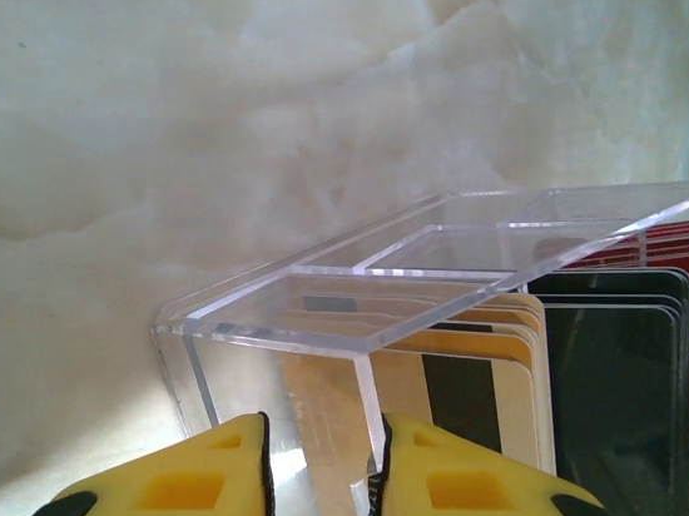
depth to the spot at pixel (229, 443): 7.9 centimeters.
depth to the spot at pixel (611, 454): 10.3 centimeters.
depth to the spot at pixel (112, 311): 9.4 centimeters.
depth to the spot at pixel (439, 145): 14.9 centimeters.
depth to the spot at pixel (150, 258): 9.8 centimeters.
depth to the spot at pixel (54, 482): 9.1 centimeters.
